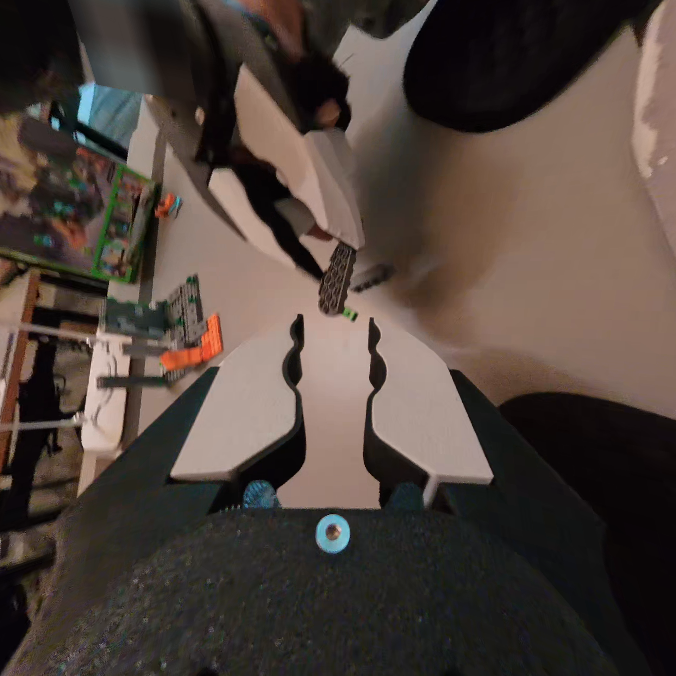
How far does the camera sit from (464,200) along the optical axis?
0.199 m

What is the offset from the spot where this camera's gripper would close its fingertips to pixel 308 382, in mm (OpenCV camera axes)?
(-25, 49, 107)

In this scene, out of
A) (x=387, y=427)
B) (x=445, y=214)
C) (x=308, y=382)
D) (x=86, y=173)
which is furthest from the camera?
(x=86, y=173)

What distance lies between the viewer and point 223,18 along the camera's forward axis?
0.391 feet

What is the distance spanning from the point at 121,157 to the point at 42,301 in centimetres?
249.3

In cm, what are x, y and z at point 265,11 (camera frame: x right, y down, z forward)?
(-3.7, -16.6, 14.4)

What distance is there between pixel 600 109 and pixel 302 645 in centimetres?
26.4

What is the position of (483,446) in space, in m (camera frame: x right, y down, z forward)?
(0.035, 0.026, 0.069)

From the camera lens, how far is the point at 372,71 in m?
0.267

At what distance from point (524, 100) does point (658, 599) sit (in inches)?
10.16

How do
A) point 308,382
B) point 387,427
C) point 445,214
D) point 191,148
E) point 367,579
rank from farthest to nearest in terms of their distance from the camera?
point 308,382, point 445,214, point 191,148, point 387,427, point 367,579

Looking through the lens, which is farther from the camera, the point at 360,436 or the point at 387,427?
the point at 360,436

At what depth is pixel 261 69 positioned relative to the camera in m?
0.121

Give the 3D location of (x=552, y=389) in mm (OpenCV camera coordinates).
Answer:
(117, 28, 155)

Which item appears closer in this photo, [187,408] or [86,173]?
[187,408]

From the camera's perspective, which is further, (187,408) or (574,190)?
(574,190)

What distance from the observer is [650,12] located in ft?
0.516

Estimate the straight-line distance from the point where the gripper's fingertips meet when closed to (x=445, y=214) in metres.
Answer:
0.128

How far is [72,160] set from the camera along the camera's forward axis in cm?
42.6

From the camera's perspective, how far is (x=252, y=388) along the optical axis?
8.4cm

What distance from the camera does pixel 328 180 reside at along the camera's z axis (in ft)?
0.439

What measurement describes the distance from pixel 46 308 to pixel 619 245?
6.286 ft

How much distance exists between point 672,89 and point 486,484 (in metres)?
0.191

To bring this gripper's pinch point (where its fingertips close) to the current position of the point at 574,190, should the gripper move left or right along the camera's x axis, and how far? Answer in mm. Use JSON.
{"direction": "right", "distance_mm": 138}

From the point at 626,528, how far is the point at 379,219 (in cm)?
23.0

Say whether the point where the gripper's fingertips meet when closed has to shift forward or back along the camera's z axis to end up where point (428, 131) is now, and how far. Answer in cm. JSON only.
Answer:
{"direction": "forward", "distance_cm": 8.0}

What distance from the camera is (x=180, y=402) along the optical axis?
79mm
